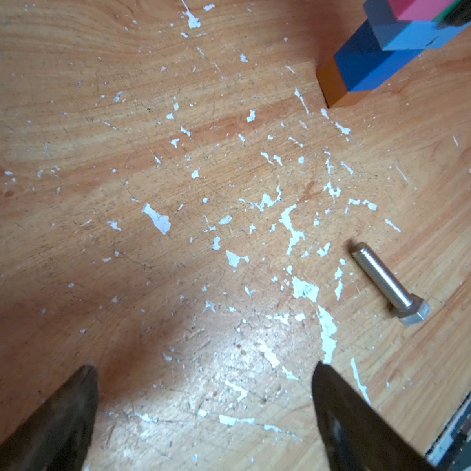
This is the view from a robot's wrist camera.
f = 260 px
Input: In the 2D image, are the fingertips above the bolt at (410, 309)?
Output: no
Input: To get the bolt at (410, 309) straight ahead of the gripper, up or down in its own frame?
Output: down
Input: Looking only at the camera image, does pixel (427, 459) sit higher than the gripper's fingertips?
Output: no
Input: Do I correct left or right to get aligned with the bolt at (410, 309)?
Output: right
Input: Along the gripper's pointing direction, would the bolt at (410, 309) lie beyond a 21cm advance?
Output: no
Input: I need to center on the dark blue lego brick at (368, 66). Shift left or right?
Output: right
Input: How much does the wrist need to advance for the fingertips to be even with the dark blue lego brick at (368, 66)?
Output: about 15.8cm
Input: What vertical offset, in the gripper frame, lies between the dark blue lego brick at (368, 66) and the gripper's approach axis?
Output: 10.0cm up
